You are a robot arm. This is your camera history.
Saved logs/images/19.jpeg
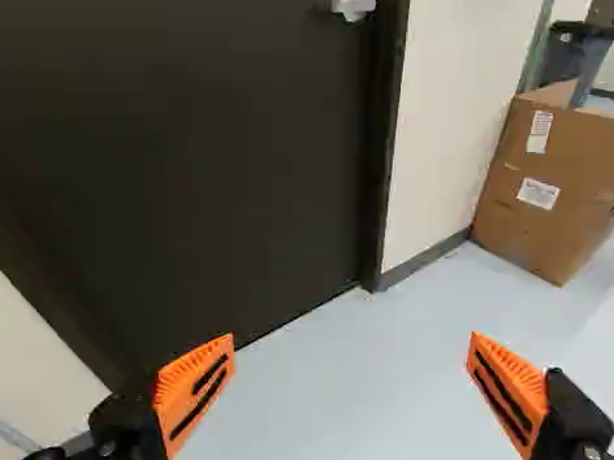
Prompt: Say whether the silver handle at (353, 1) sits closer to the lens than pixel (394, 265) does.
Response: Yep

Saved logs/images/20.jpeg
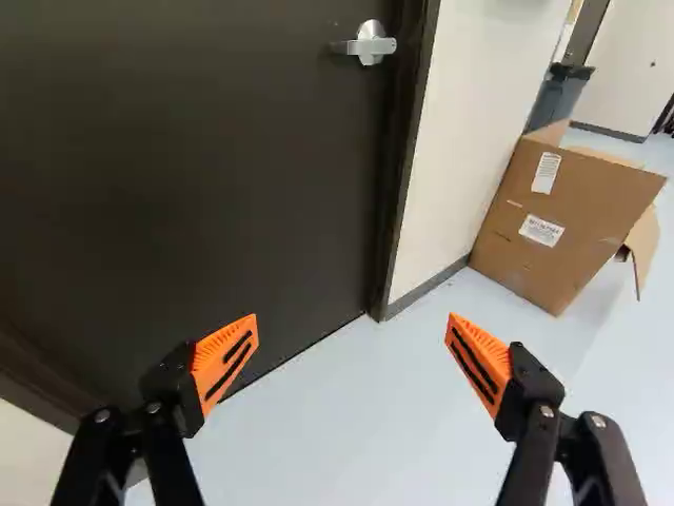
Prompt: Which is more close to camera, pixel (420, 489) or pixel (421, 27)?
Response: Pixel (421, 27)

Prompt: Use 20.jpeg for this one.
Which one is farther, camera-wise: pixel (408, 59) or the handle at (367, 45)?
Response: Pixel (408, 59)

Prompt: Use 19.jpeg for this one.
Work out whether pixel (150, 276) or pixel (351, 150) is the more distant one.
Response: Pixel (351, 150)

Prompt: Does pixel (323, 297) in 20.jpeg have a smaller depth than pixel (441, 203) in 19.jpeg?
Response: Yep

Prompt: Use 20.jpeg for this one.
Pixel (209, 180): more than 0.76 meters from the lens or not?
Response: Nope

